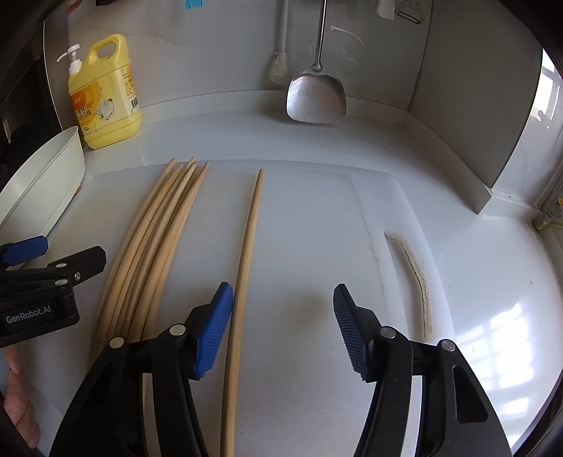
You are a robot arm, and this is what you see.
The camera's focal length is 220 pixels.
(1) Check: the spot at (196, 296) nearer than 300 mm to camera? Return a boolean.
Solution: True
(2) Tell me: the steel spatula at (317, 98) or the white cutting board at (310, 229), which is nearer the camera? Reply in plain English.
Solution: Checking the steel spatula at (317, 98) against the white cutting board at (310, 229), the one with less depth is the white cutting board.
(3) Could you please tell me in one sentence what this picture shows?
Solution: A robot gripper with black and blue fingers is held over a white board with several wooden sticks on it, with a yellow bottle and a metal spatula in the background.
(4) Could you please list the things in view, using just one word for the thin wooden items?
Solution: Chopsticks
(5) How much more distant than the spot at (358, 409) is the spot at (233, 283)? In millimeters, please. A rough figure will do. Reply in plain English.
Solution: The extra depth of the spot at (233, 283) over the spot at (358, 409) is 46 mm.
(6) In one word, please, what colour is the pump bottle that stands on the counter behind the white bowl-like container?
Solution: Yellow
